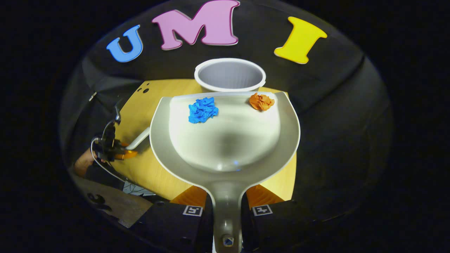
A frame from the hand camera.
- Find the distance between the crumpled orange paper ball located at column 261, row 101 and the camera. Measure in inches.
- 6.5 in
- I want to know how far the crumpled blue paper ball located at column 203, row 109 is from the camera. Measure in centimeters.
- 17.0 cm
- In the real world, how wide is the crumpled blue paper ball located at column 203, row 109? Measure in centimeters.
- 4.6 cm
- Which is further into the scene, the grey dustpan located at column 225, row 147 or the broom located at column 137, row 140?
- the broom
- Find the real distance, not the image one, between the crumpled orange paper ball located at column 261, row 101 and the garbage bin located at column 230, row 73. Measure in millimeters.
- 337 mm
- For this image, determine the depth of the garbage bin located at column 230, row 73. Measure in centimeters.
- 42.2 cm
